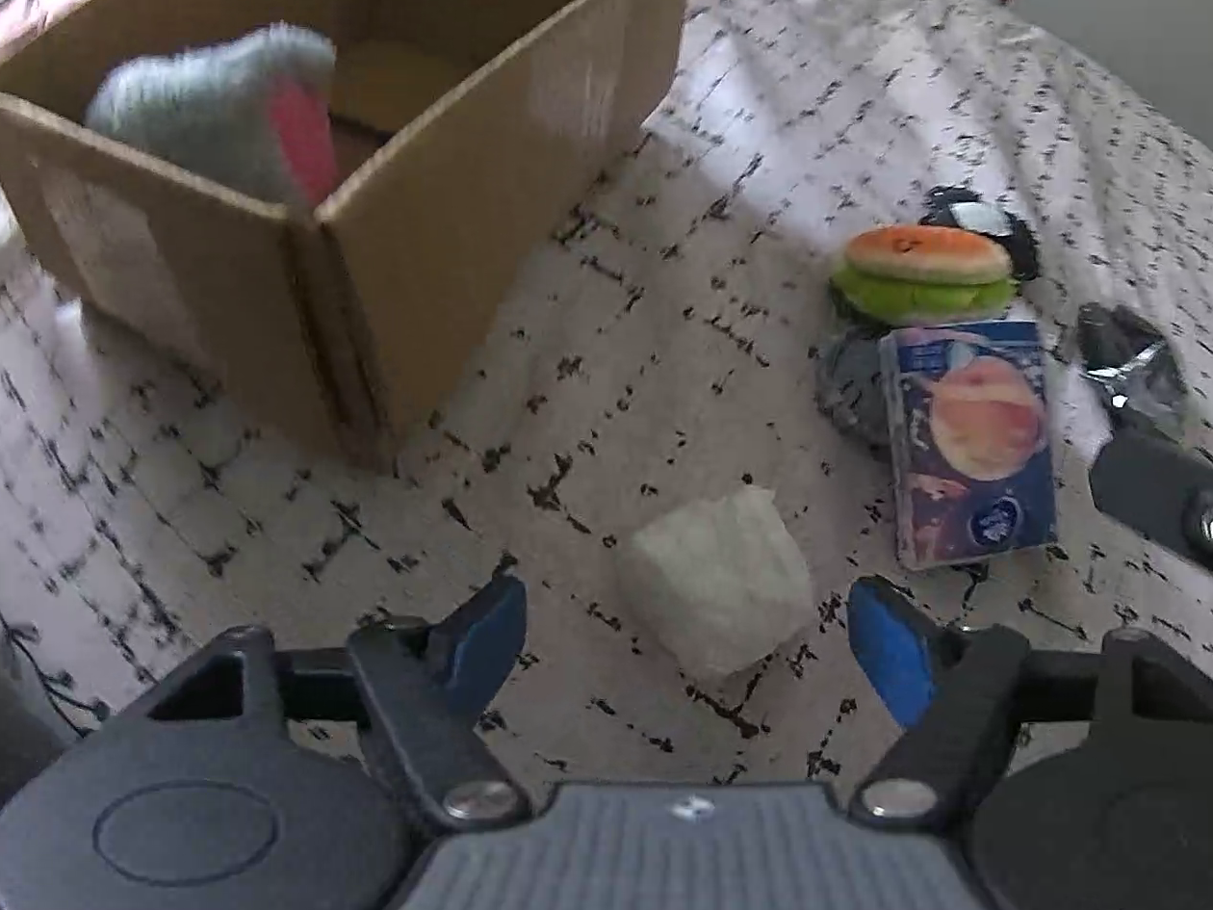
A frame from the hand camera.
**How far is the burger toy at column 927, row 273 away from the plush at column 219, row 114? Measure in cm. Return JSON.**
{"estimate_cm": 20.1}

**How far is the bed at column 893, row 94 away from the tissue pack at column 975, row 441? Measure in cm. Return JSON.**
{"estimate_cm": 23.8}

**How far is the foam block at column 720, row 581 away from the cardboard box at column 470, row 162? Measure in cm. Return JSON.**
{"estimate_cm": 11.4}

**Estimate the foam block's real width, not how big it looks in the image. Measure in cm. Return JSON.**
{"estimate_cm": 4.6}

**How far off is the bed from whoever took this picture? Measure in cm. Return JSON.**
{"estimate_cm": 34.6}

